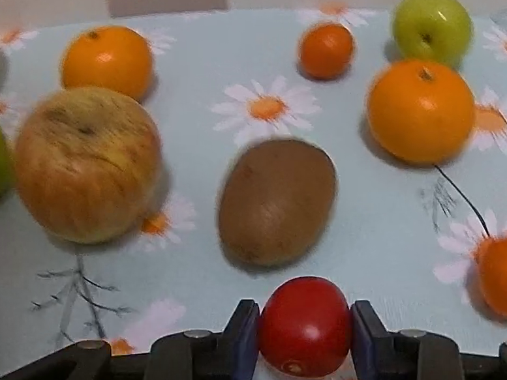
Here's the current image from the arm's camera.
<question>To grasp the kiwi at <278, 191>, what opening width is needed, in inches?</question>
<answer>The kiwi at <278, 191>: about 1.8 in.</answer>
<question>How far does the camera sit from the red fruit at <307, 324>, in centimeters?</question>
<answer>Estimated at 12.7 cm.</answer>
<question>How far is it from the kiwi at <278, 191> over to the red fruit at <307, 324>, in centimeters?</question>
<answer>I'd say 7.9 cm.</answer>
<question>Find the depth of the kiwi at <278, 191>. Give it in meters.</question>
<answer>Close to 0.197 m.</answer>
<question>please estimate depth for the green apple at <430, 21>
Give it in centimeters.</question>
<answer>I'd estimate 28.5 cm.</answer>
